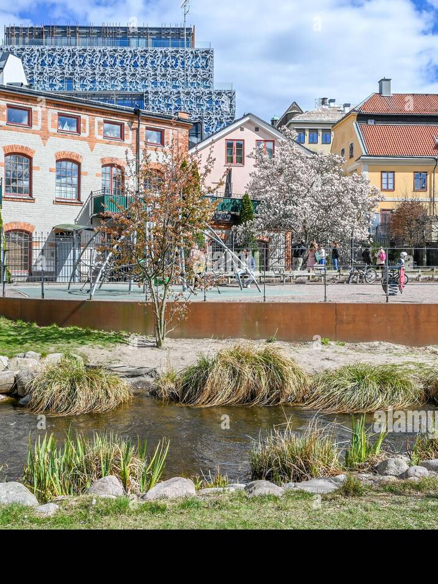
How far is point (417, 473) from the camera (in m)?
6.19
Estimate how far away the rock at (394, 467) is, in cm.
657.8
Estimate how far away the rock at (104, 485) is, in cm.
605.1
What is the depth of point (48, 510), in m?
5.14
